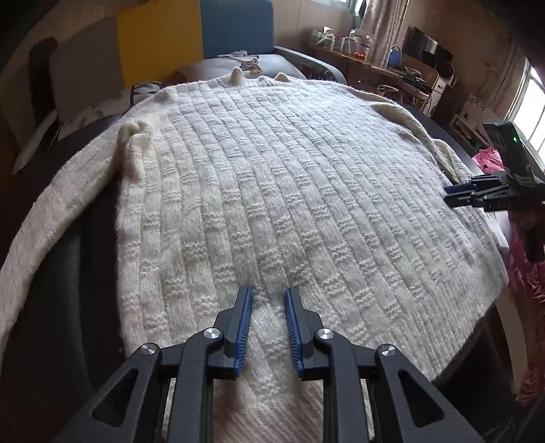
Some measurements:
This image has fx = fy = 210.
### Give me the range from the camera to the surface at 240,296. (Unit: cm)
Approximately 11.3 centimetres.

### How far apart are the surface at 408,157 and the surface at 250,375 in real space, point to point in cm?
Approximately 32.2 centimetres.

### The surface at 408,157 closer than 40 centimetres to the lens? (Y/N)
Y.

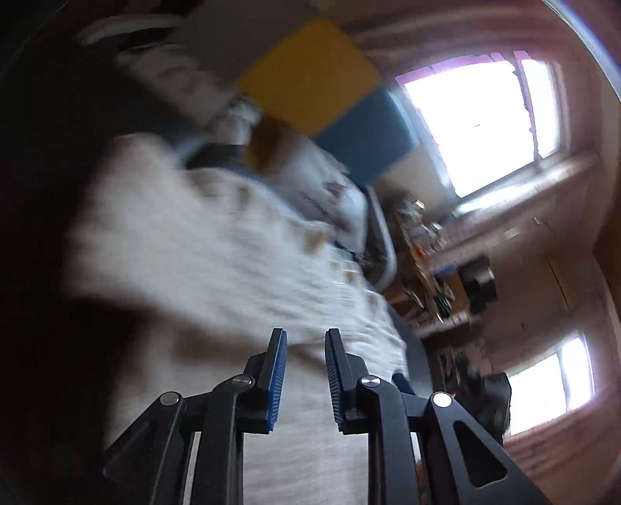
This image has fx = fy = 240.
### Give me the range from the camera to the surface at 474,230. (Unit: cm)
Approximately 140.7 centimetres.

### How far apart are the surface at 429,372 and the surface at 224,121 in real space, point to point in cm?
Approximately 98.4 centimetres.

### The surface at 224,121 closer than 70 centimetres to the lens? (Y/N)
Y.

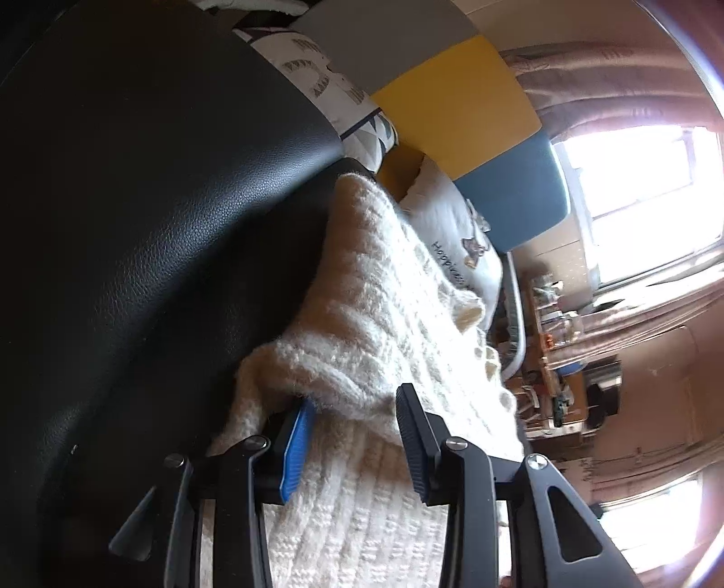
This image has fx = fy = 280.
### Give me the range from the camera to the surface at 393,189. (Unit: cm)
Approximately 71.2 centimetres.

### How far apart are the surface at 371,168 and the surface at 361,544 in real space, point to point in cm?
Approximately 60.8 centimetres.

### The surface at 538,347 closer than 200 centimetres to the lens? (Y/N)
Y.

